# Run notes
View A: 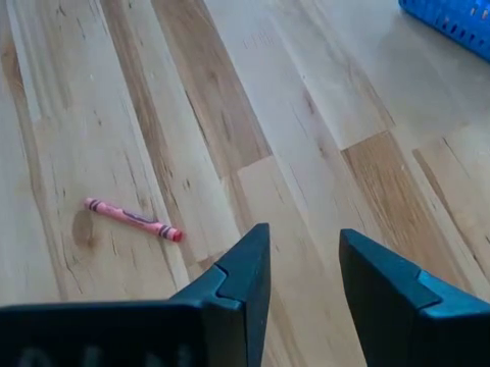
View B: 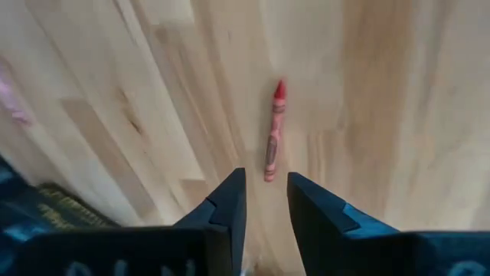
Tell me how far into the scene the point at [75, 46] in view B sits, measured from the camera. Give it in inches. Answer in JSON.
{"result_in": 7.9}
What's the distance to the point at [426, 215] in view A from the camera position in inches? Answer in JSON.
{"result_in": 8.1}
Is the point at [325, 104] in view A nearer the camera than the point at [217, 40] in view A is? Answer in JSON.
{"result": true}
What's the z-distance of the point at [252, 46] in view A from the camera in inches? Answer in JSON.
{"result_in": 10.7}
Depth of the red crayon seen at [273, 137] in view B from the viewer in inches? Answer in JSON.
{"result_in": 7.8}
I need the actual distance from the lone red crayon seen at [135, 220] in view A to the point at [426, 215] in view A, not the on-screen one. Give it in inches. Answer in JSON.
{"result_in": 7.9}
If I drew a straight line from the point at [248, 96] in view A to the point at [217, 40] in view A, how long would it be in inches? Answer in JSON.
{"result_in": 2.4}
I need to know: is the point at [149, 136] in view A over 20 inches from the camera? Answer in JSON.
{"result": false}
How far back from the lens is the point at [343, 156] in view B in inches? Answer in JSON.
{"result_in": 7.5}
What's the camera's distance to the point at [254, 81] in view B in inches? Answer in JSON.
{"result_in": 6.9}
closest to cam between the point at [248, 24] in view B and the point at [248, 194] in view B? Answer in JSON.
{"result": "point at [248, 24] in view B"}
